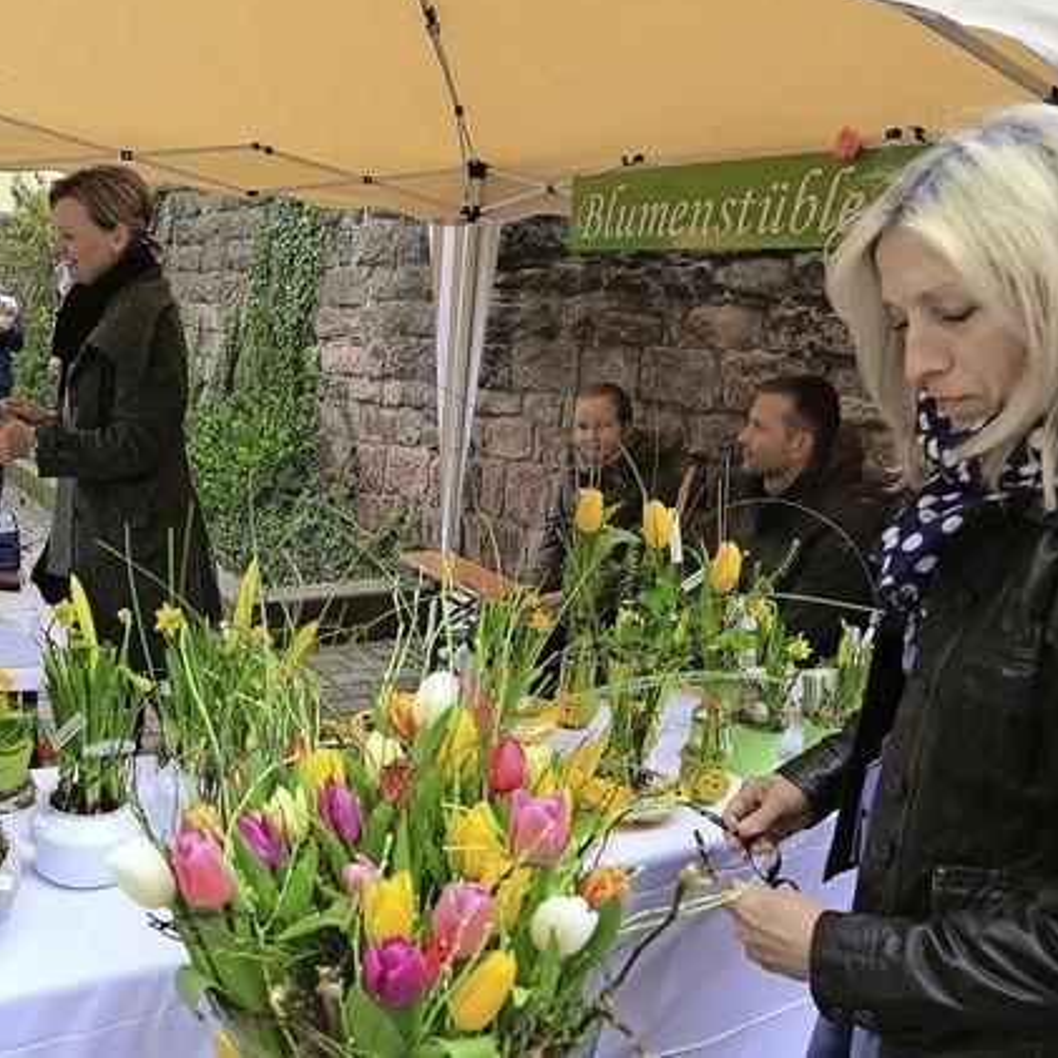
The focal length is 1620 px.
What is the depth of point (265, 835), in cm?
153.5
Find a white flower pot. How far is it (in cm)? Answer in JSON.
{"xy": [79, 845], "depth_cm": 210.9}
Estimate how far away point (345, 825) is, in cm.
155.9
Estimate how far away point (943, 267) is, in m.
1.580
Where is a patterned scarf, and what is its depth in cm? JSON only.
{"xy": [941, 513], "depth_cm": 171.8}
